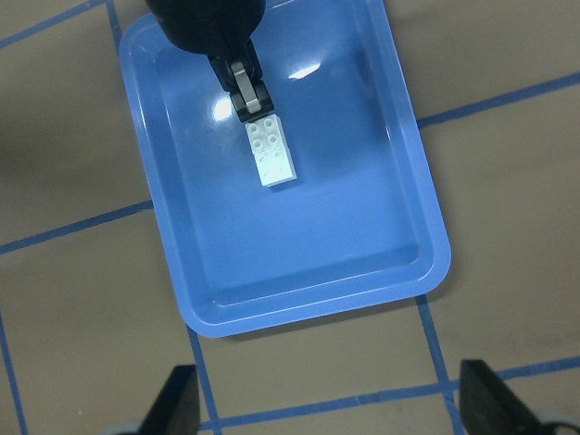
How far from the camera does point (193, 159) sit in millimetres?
461

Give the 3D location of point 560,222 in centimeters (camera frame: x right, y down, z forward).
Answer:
(23.9, 0.5, 37.8)

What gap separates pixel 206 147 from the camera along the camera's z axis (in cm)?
45.7

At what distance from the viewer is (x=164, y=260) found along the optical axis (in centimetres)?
47.1

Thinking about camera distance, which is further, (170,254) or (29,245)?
(29,245)

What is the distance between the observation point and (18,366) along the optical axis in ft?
1.704

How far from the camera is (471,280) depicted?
39.6 cm

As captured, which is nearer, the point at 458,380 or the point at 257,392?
the point at 458,380

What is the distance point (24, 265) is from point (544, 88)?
585mm

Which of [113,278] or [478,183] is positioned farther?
[113,278]

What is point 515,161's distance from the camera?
1.266 ft

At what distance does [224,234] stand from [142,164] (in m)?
0.123

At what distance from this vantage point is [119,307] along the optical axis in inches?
19.07

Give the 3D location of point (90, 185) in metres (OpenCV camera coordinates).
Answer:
(-0.227, -0.036, 0.492)

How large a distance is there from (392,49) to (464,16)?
8.1 cm

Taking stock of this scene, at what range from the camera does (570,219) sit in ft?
1.233

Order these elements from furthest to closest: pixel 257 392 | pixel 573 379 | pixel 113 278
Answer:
pixel 113 278
pixel 257 392
pixel 573 379

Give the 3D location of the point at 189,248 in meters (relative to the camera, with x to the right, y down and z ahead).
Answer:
(-0.105, 0.032, 0.450)

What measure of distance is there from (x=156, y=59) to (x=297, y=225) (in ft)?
0.783

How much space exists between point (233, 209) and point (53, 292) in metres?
0.244

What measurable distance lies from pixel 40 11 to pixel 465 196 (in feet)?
1.705

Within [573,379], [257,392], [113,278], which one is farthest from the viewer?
[113,278]

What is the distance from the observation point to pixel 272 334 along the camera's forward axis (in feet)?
1.451
